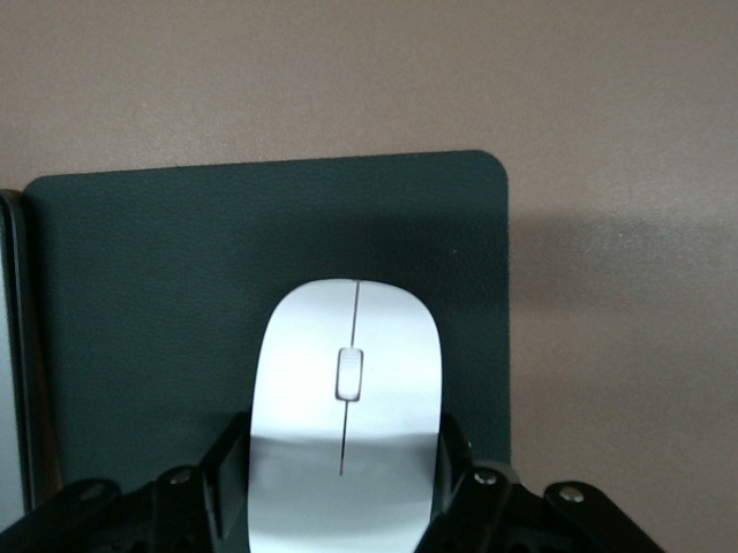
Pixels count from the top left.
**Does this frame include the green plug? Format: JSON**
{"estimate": false}

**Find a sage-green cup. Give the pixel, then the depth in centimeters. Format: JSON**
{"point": null, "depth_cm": null}

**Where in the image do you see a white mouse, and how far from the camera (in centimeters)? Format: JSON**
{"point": [346, 380], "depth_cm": 13}

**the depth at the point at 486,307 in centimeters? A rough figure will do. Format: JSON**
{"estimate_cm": 15}

